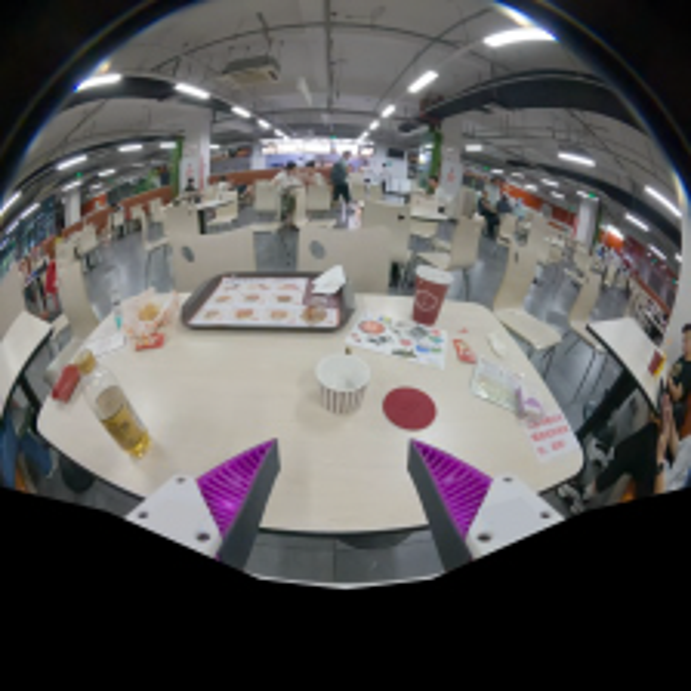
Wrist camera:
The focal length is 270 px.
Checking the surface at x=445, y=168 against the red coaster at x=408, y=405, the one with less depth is the red coaster at x=408, y=405.
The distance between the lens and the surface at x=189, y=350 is 49.2 cm.
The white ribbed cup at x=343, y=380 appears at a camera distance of 44.3 cm.
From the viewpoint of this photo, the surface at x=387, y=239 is 93.8 cm away.
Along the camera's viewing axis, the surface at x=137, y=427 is 27.6 cm out.
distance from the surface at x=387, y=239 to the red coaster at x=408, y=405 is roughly 70.8 cm
